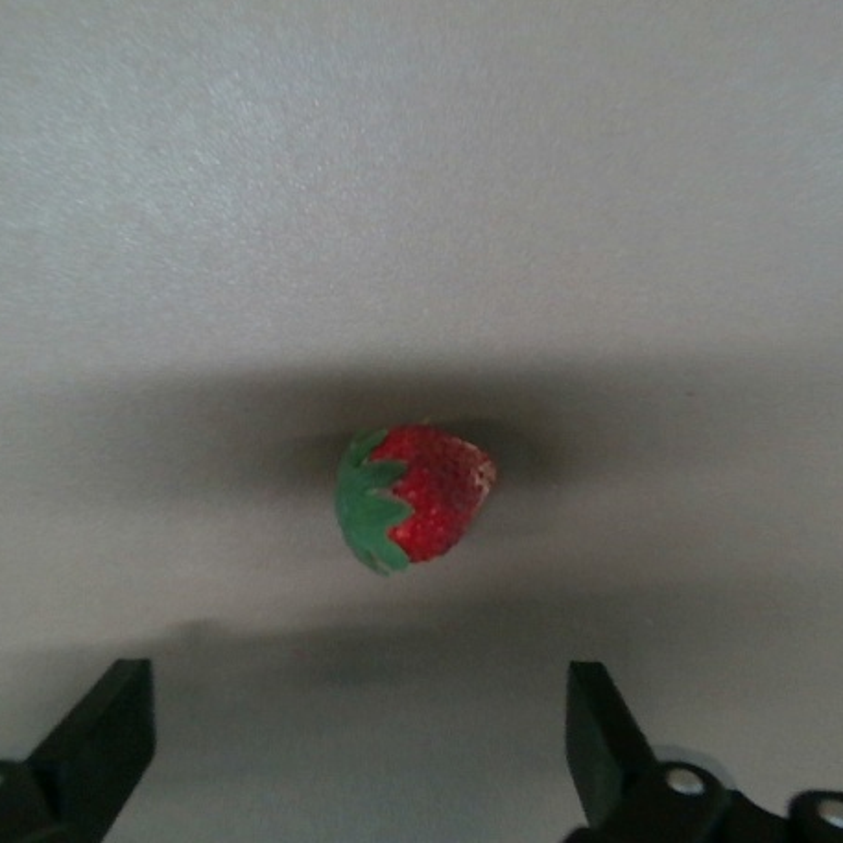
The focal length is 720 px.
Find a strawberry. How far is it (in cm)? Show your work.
Location: (414, 484)
Opposite edges: (366, 563), (441, 430)
Apparent size = sqrt((441 - 366)^2 + (563 - 430)^2) = 153 px
True size: about 3.2 cm
Distance from the camera = focal length * true size / apparent size = 720 * 3.2 / 153 = 15.1 cm
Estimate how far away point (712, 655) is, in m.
0.188
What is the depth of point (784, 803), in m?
0.198
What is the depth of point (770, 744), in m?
0.194
